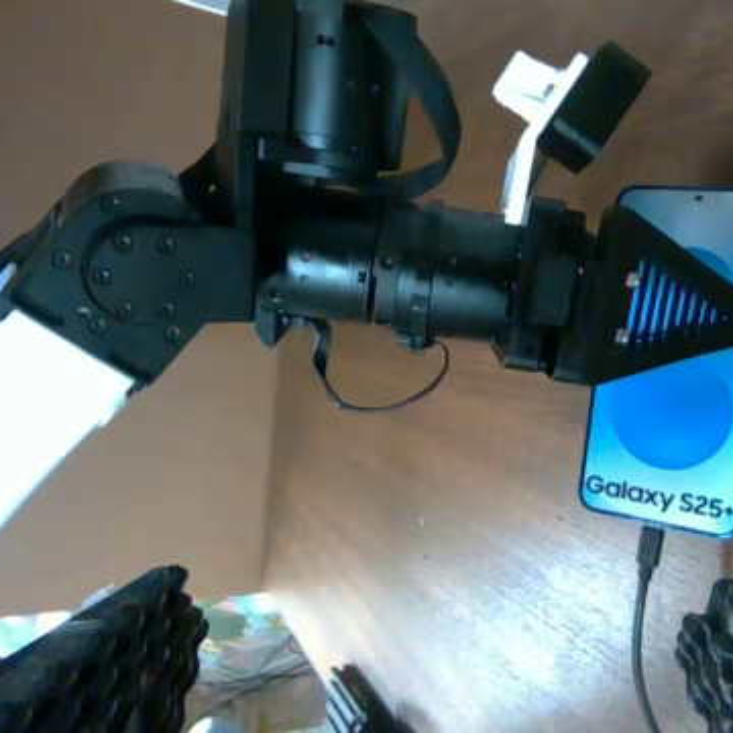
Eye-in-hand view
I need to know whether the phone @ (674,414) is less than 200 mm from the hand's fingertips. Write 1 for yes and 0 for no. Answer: 0
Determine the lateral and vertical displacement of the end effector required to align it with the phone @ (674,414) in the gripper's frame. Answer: right 106 mm / down 81 mm
